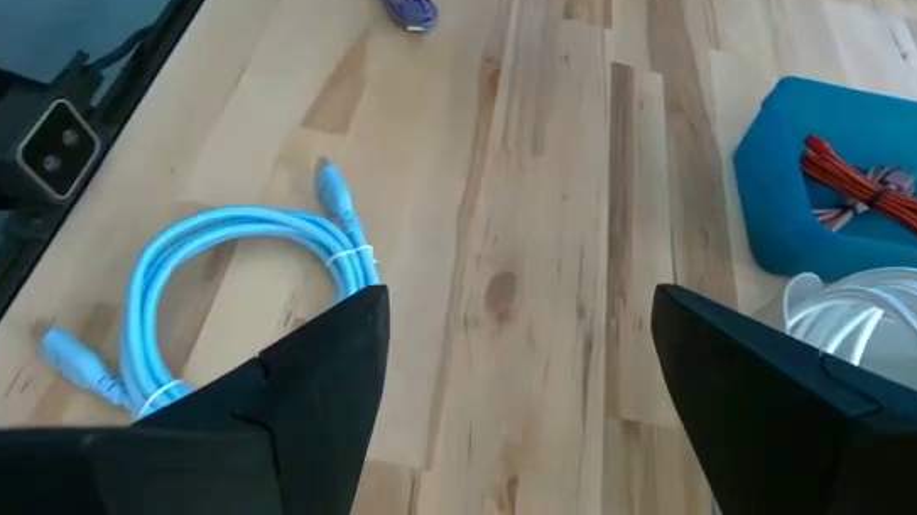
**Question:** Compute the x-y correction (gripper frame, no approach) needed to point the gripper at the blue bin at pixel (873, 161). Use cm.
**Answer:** 29.3 to the right, 5.4 down

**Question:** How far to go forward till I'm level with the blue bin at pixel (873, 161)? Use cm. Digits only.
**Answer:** 31.0

